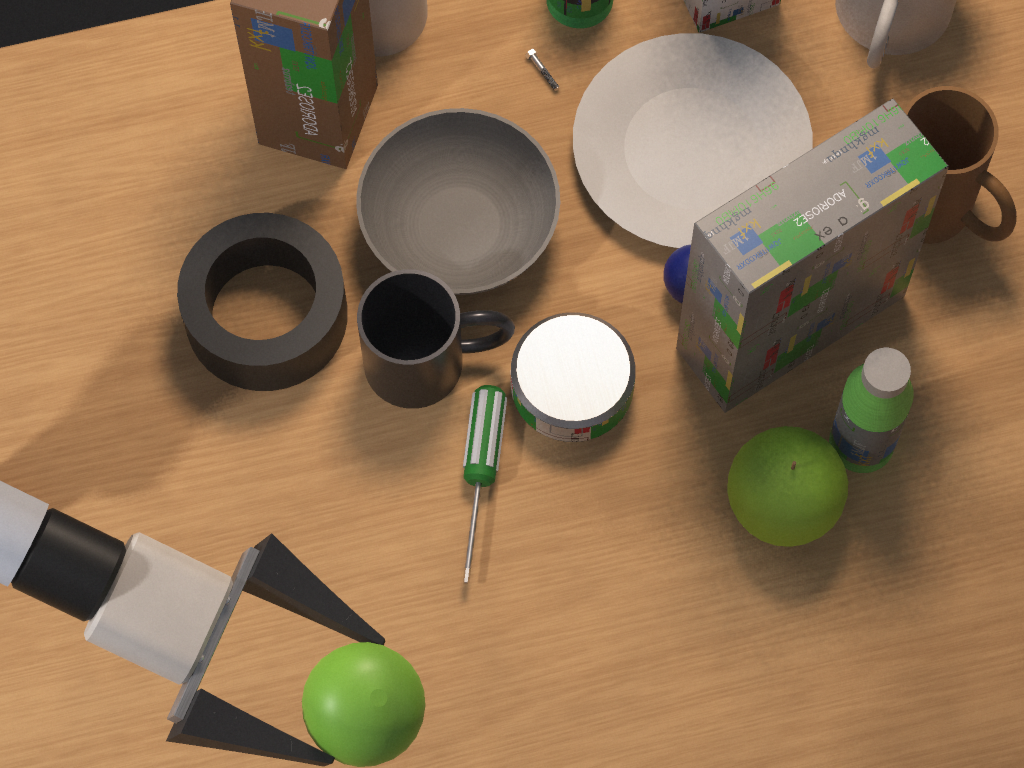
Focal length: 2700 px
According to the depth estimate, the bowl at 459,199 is 6 ft from the camera.
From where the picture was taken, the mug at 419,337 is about 6 ft away.
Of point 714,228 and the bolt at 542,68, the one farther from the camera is the bolt at 542,68.
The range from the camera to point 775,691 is 6 ft.
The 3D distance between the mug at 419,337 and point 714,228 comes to 1 ft.
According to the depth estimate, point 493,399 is 6 ft from the camera.
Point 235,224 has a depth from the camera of 6 ft.
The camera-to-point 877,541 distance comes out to 6 ft.
